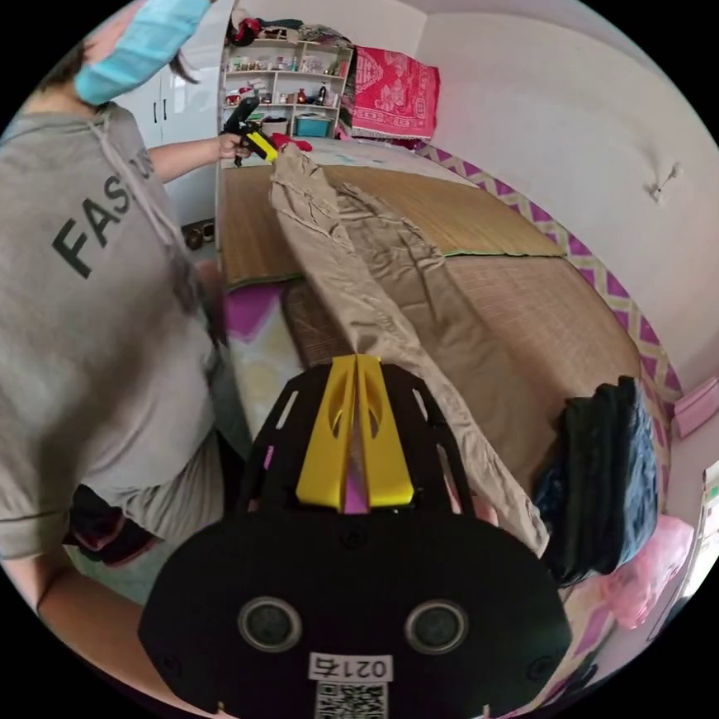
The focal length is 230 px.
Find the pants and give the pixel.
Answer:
(391,285)

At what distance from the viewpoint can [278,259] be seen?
2.253ft

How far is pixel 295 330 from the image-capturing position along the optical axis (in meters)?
0.570

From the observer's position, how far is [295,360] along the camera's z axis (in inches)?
21.13

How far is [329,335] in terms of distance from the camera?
1.867 feet

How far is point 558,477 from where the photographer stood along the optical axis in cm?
41.9

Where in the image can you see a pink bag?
(647,565)

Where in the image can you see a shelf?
[284,87]

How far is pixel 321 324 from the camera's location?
584 millimetres

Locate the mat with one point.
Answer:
(490, 227)

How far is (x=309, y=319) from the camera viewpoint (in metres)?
0.588
